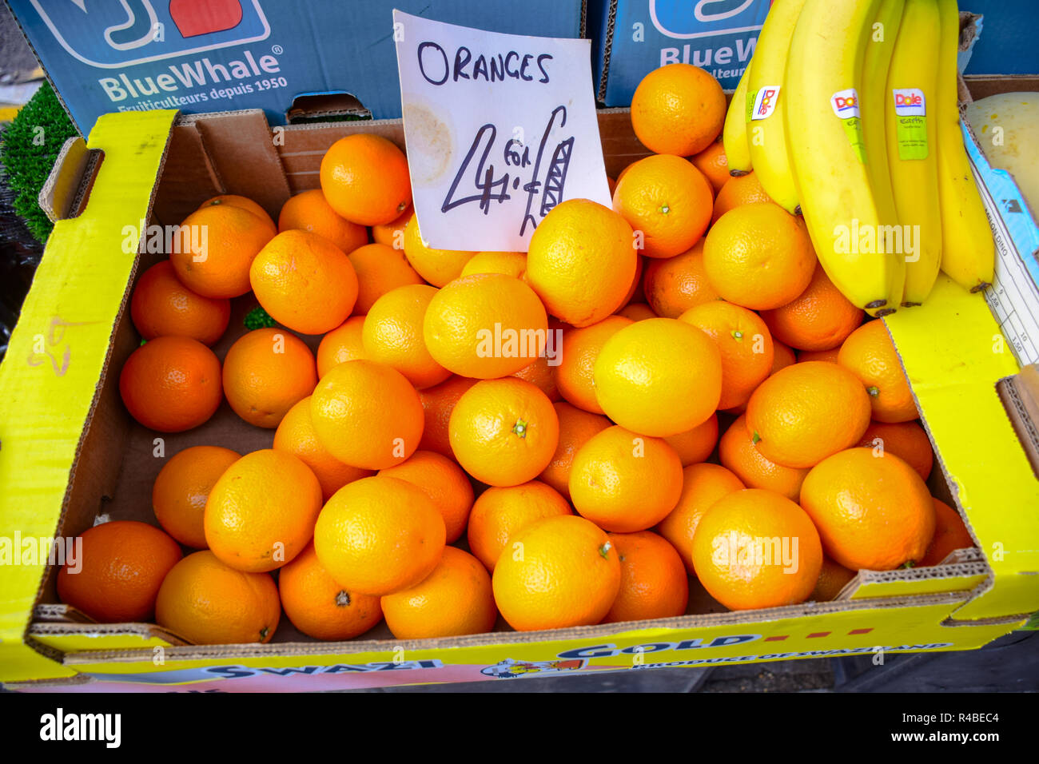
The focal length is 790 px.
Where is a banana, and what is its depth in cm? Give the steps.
Position in the image: (738, 129)
Edge pixels: (734, 175), (747, 61)
Size in pixels = √((747 − 734)² + (175 − 61)²) = 115 px
Physical size ≈ 8.2 cm
Depth = focal length × physical size ÷ size in pixels = 790 × 8.2 ÷ 115 = 56.3 cm
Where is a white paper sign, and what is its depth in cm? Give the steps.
Position in the image: (495, 131)
Edge pixels: (463, 27), (526, 249)
Size in pixels = √((526 − 463)² + (249 − 27)²) = 231 px
Physical size ≈ 17.0 cm
Depth = focal length × physical size ÷ size in pixels = 790 × 17.0 ÷ 231 = 58.1 cm
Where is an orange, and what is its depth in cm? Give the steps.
Position in the image: (869, 509)
Edge pixels: (811, 470), (925, 548)
Size in pixels = √((925 − 811)² + (548 − 470)²) = 138 px
Physical size ≈ 7.8 cm
Depth = focal length × physical size ÷ size in pixels = 790 × 7.8 ÷ 138 = 44.7 cm
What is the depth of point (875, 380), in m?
0.49
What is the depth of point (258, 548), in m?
0.46
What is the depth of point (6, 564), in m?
0.42
